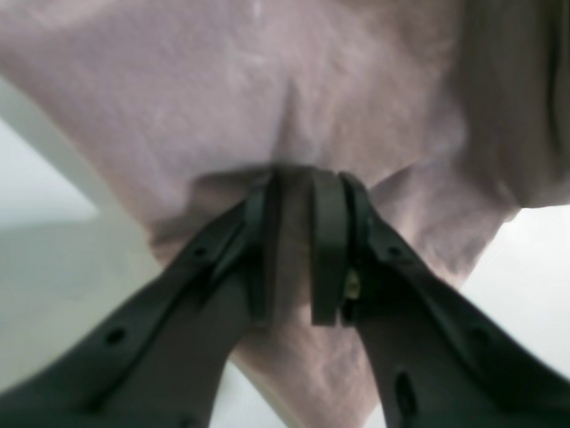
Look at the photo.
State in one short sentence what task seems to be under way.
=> The gripper seems to be grasping a piece of fabric, perhaps to move or fold it.
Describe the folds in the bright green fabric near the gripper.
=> The fabric near the gripper isn't bright green; it's a dull pinkish-brown, with soft folds around the fingertips.
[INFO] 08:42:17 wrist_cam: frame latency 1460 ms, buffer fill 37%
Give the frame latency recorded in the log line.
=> 1460 ms
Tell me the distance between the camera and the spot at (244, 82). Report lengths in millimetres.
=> ~114mm
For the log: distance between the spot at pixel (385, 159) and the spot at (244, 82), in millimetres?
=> ~61mm
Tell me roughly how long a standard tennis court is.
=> A standard tennis court is about 23.8 metres (78 feet) long.
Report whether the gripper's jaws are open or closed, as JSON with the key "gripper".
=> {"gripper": "closed"}
